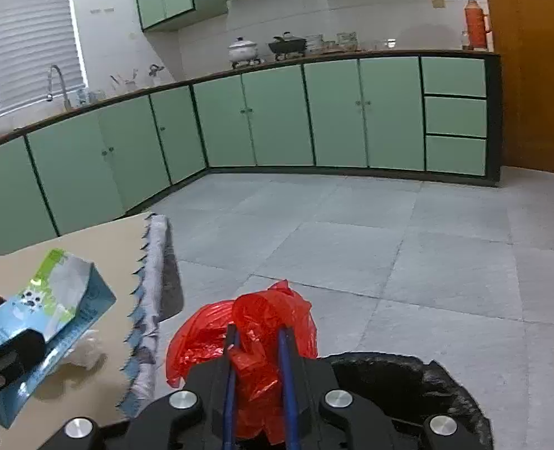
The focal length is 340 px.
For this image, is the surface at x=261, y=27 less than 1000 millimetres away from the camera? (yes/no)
No
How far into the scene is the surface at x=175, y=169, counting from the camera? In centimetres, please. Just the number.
248.6
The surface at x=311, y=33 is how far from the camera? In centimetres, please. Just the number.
243.2
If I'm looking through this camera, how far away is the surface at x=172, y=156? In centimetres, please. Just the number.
244.1
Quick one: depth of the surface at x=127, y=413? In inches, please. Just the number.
7.9
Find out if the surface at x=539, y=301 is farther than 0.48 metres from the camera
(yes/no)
Yes
